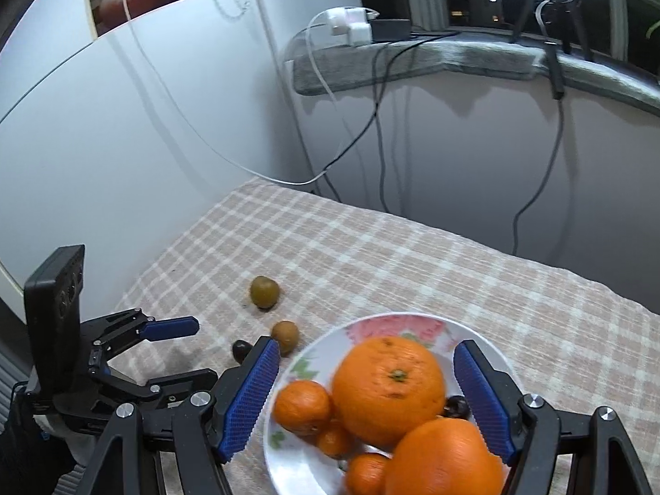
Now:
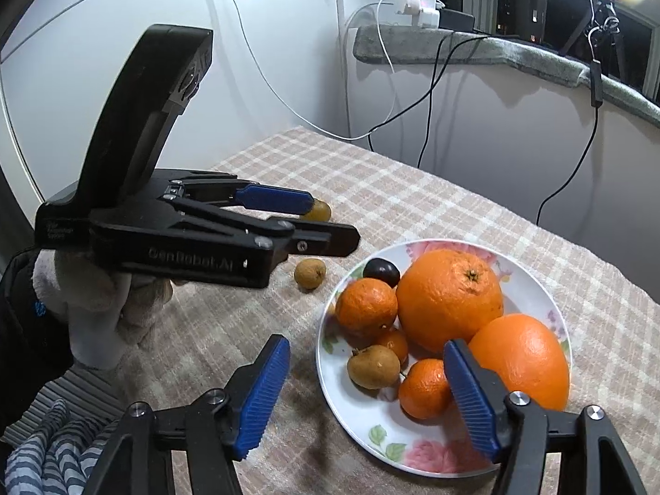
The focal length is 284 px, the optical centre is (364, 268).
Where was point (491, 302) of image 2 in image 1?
[422, 401]
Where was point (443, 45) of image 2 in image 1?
[378, 62]
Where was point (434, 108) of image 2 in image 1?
[385, 131]
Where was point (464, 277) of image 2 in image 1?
[389, 379]
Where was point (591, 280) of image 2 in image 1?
[571, 312]
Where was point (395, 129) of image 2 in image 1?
[353, 158]
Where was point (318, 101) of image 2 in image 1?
[270, 146]
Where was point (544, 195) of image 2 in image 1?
[517, 207]
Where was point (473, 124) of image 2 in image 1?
[429, 141]
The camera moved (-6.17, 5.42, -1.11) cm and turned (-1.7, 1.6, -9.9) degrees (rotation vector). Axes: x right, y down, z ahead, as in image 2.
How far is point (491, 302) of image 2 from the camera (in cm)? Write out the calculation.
In image 1: (422, 401)
Lens distortion: too large to triangulate
Depth ~ 16.1 cm
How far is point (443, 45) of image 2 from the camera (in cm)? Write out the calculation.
In image 1: (378, 62)
Lens distortion: too large to triangulate
Depth ~ 33.6 cm
